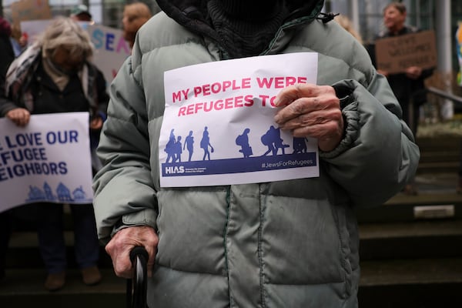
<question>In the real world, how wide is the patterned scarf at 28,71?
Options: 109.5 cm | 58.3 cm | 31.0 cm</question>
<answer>31.0 cm</answer>
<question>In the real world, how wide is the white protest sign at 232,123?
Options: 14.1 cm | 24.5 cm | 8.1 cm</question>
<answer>24.5 cm</answer>
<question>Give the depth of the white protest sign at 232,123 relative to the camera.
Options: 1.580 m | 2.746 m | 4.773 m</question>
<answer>1.580 m</answer>
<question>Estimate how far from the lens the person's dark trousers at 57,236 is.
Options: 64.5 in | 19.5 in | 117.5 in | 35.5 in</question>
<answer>117.5 in</answer>
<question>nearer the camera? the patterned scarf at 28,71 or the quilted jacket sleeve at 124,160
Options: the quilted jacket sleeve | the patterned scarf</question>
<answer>the quilted jacket sleeve</answer>
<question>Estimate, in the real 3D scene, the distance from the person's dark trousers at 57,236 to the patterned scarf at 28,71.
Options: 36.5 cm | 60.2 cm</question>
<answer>60.2 cm</answer>
